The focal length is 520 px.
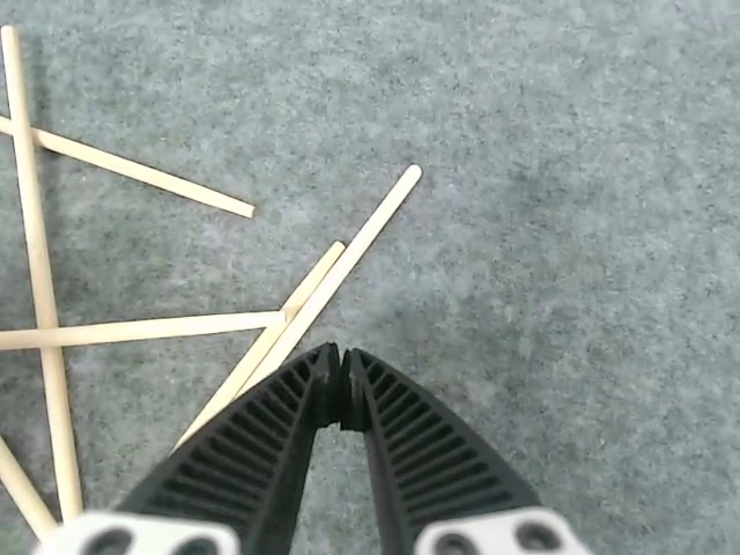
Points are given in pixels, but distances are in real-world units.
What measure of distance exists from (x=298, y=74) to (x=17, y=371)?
14.5cm

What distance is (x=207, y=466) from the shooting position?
0.089 m

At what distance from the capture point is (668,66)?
8.33 inches

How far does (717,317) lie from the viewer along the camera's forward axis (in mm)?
178

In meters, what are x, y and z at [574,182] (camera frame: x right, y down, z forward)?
(0.077, -0.033, 0.194)

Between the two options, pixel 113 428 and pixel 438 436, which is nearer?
pixel 438 436

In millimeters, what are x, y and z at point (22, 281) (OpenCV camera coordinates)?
(-116, 3, 179)

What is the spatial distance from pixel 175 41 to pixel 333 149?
81mm

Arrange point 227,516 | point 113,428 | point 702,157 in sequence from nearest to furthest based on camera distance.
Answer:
point 227,516 < point 113,428 < point 702,157

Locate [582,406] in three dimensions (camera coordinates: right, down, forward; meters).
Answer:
(0.069, 0.043, 0.167)

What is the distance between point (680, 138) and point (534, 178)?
0.197ft

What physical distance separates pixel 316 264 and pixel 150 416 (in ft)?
0.235

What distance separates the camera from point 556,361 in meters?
0.172

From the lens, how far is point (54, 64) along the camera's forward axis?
0.208 metres

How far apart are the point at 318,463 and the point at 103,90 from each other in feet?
0.529

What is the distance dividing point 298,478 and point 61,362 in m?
0.107

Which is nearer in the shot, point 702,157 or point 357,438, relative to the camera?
point 357,438

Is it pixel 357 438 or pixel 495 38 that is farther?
pixel 495 38

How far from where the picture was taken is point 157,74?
20.7 centimetres

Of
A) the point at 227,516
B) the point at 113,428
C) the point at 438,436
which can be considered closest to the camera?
the point at 227,516

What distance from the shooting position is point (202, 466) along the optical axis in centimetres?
8.8

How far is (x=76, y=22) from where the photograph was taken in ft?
0.705

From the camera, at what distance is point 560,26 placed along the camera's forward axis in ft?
0.713
